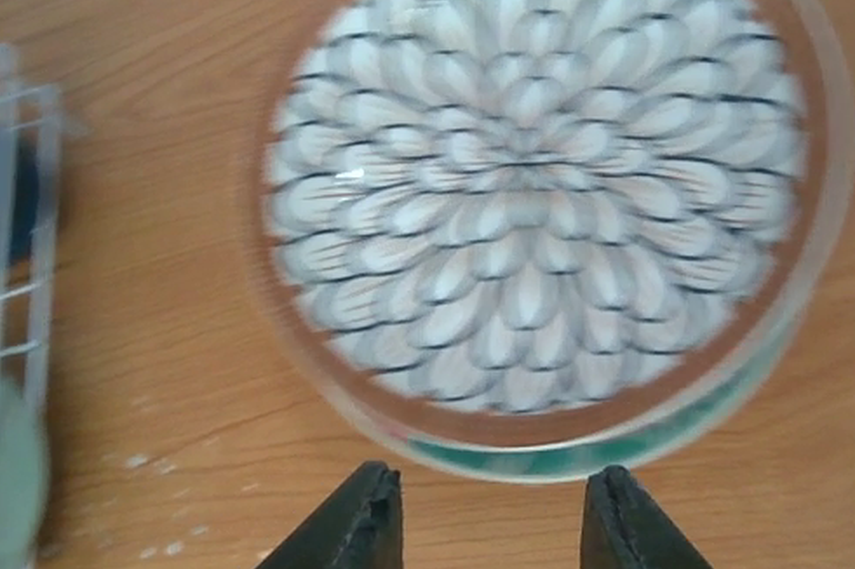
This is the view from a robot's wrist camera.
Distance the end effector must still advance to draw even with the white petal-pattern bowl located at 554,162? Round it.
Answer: Estimated 17 centimetres.
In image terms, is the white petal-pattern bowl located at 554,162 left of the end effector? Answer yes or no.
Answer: No.
